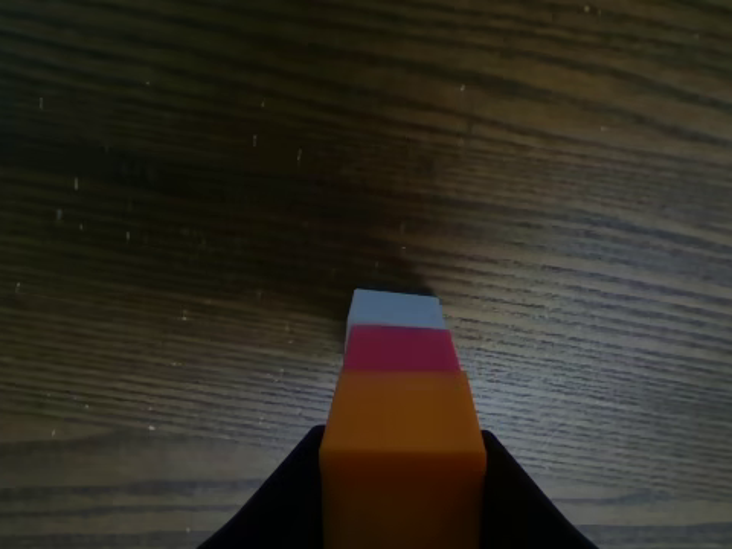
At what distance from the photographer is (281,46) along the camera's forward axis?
0.136m

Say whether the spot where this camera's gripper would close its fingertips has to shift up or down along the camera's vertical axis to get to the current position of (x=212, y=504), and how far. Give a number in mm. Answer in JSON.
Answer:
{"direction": "down", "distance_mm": 44}

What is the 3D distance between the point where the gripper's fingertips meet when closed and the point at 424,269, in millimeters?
67

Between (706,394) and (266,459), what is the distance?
149 mm

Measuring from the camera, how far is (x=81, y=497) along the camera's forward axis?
17.6cm

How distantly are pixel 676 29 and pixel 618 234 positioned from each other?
0.190ft

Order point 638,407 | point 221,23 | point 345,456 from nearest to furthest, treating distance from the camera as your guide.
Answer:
point 345,456 → point 221,23 → point 638,407

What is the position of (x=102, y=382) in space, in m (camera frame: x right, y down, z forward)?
(-0.084, 0.035, 0.164)

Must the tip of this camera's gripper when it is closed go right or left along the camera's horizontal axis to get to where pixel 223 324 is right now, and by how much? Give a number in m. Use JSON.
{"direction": "left", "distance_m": 0.050}

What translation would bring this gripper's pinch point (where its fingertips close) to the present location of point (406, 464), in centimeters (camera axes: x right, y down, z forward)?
(0.0, -0.7, -2.2)

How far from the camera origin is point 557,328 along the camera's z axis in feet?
0.501

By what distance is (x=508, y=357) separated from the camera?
15.6 cm

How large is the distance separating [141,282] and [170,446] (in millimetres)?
57

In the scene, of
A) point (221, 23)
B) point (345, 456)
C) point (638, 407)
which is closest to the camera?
point (345, 456)

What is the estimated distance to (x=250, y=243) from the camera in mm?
150

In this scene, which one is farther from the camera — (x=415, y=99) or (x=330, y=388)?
(x=330, y=388)

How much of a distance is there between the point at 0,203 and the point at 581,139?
0.170 m

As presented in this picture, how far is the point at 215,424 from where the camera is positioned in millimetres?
166

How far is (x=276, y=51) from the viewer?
5.39 inches

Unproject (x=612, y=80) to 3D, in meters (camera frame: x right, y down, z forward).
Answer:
(0.069, -0.055, 0.134)

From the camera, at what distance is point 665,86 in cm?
13.4

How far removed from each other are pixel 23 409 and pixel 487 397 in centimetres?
15.2

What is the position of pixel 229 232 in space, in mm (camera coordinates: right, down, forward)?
(-40, -12, 149)

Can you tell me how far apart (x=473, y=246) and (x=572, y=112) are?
0.155 ft

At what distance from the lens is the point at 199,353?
6.28 inches

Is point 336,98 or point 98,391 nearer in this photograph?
point 336,98

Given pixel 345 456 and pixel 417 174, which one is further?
pixel 417 174
